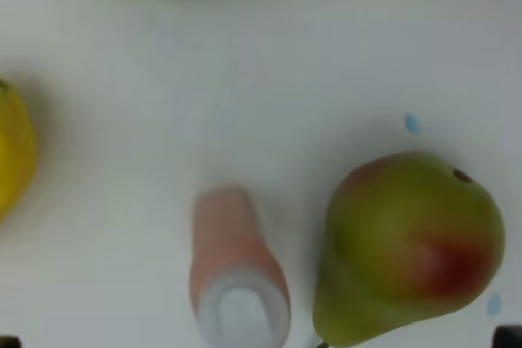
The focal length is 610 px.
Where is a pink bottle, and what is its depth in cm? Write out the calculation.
Position in the image: (239, 289)
Opposite edges: (190, 288), (279, 266)
Size in the image = sqrt((279 - 190)**2 + (288 - 266)**2) = 92 px
True size ~ 3.1 cm
Distance from the camera = focal length * true size / size in the image = 610 * 3.1 / 92 = 20.6 cm
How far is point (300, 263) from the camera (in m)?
0.31
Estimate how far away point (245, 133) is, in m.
0.29
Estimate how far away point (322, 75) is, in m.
0.29
